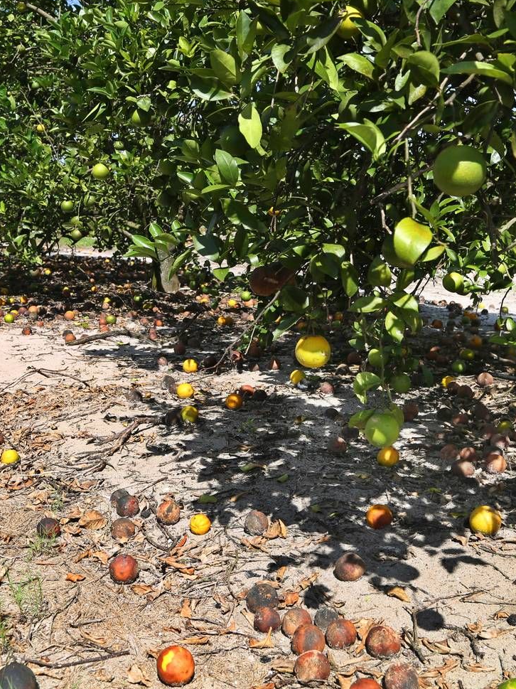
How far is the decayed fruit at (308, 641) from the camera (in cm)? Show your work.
Edges: (291, 640), (325, 640)
True size ≈ 13.2 cm
Apparent size = 325 - 291 = 34 px
Focal length ≈ 650 px
Depth = focal length · true size / apparent size = 650 · 13.2 / 34 = 252.4 cm
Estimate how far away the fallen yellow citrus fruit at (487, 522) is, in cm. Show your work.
Edges: (468, 520), (502, 520)
True size ≈ 17.0 cm
Apparent size = 502 - 468 = 34 px
Depth = focal length · true size / apparent size = 650 · 17.0 / 34 = 325.0 cm
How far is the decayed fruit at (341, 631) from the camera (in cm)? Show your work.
Edges: (324, 633), (357, 633)
True size ≈ 12.6 cm
Apparent size = 357 - 324 = 33 px
Depth = focal length · true size / apparent size = 650 · 12.6 / 33 = 248.2 cm
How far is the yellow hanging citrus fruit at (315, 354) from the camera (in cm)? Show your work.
Edges: (294, 352), (331, 352)
True size ≈ 13.7 cm
Apparent size = 331 - 294 = 37 px
Depth = focal length · true size / apparent size = 650 · 13.7 / 37 = 240.7 cm
